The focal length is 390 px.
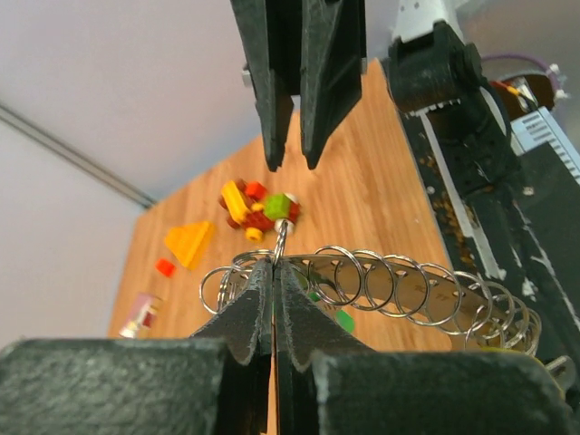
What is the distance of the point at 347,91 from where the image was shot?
8.97 inches

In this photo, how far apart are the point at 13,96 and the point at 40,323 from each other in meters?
0.48

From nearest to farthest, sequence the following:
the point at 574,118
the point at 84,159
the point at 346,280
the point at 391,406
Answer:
the point at 391,406 → the point at 346,280 → the point at 574,118 → the point at 84,159

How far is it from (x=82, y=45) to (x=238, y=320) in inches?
32.27

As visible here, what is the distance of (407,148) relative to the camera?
55.3 centimetres

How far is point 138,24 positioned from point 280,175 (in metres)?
0.38

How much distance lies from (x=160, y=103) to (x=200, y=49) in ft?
0.52

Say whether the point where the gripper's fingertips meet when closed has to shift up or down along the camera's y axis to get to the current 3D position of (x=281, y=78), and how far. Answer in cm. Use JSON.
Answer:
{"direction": "up", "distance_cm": 9.3}

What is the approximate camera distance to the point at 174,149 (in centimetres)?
92.4

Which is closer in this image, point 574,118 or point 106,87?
point 574,118

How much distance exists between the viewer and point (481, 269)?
0.41m

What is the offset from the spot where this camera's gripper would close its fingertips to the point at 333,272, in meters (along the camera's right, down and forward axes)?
(0.023, 0.003, 0.008)

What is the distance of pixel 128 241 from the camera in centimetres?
96.5

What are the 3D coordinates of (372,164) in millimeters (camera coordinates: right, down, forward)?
(119, -78, 579)

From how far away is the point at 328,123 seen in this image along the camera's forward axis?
8.25 inches

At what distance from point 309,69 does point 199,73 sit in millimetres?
656

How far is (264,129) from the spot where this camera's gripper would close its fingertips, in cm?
7.8

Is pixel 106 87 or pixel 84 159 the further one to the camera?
pixel 84 159

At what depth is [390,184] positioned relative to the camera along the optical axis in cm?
53.7

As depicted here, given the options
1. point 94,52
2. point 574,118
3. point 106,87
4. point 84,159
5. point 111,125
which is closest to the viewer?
point 574,118

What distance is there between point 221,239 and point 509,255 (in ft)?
1.55

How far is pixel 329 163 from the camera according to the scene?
639 mm

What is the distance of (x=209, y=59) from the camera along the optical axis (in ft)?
2.48

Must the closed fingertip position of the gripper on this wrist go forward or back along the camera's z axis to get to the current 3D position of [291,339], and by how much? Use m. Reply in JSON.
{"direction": "back", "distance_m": 0.071}

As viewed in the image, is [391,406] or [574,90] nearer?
[391,406]

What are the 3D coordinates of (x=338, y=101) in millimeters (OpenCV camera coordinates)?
(27, -66, 222)

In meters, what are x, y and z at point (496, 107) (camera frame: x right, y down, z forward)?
(0.250, -0.134, 0.482)
